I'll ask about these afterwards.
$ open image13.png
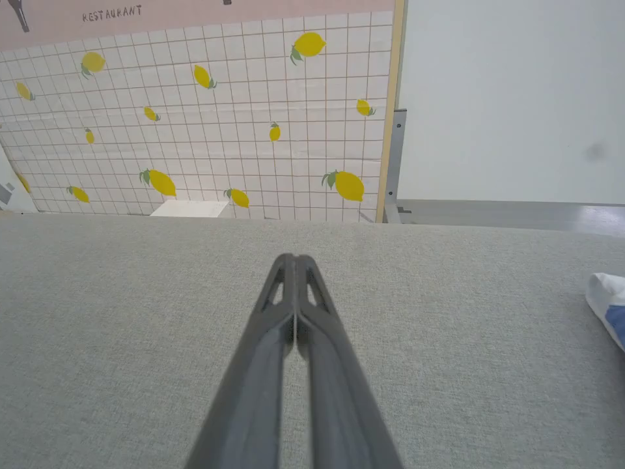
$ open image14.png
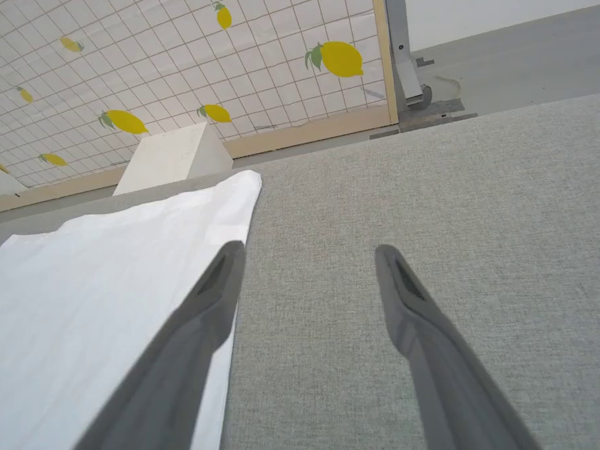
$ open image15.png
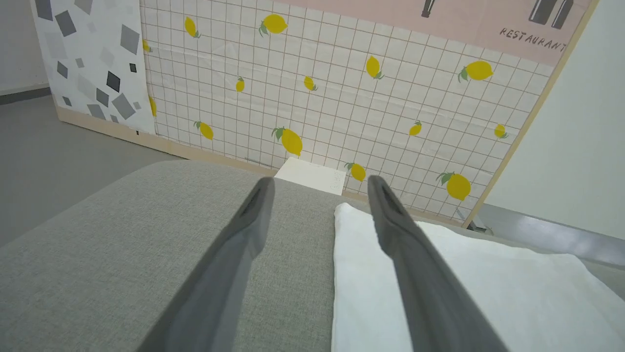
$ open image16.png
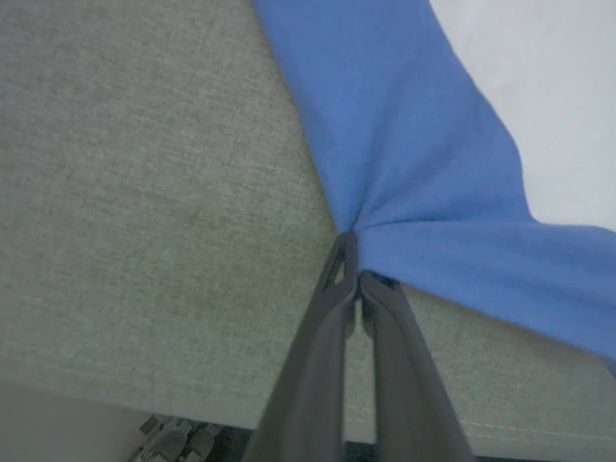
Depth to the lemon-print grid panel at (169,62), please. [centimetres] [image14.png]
about 75.4 cm
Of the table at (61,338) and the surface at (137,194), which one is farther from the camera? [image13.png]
the surface at (137,194)
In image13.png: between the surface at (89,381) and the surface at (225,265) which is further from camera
the surface at (225,265)
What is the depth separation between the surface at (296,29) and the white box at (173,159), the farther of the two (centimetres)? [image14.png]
about 15.5 cm
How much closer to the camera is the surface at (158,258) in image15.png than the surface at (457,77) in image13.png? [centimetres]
70.2 cm
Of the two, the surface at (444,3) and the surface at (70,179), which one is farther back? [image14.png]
the surface at (70,179)
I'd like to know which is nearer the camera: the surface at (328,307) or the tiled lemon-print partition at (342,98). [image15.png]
the surface at (328,307)
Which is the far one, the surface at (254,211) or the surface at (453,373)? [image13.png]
the surface at (254,211)
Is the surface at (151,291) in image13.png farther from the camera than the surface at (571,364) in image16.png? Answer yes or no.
yes
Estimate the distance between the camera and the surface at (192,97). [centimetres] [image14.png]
about 82.6 cm
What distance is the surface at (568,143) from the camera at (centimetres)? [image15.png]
about 84.4 cm
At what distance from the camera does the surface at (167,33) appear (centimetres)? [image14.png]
about 69.8 cm
